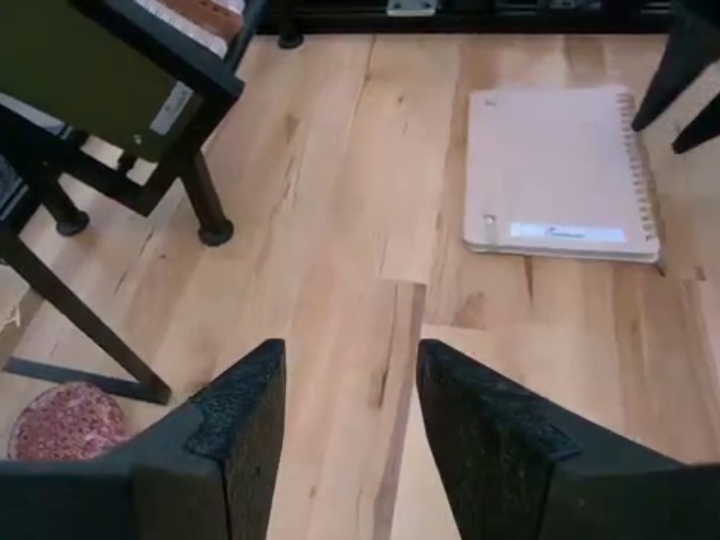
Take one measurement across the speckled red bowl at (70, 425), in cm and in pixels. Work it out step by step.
Physical size ≈ 6.2 cm
Edges: (14, 423), (125, 419)
Size in the image = √((125 − 14)² + (423 − 419)²) = 111 px
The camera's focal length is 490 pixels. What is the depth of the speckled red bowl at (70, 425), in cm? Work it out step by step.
Distance = focal length × physical size ÷ size in the image = 490 × 6.2 ÷ 111 = 27.4 cm
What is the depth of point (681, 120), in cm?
40.4
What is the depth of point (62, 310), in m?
0.22
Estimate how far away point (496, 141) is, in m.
0.42
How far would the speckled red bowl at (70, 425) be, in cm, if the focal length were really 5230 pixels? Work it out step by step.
Distance = focal length × physical size ÷ size in the image = 5230 × 6.2 ÷ 111 = 292.1 cm
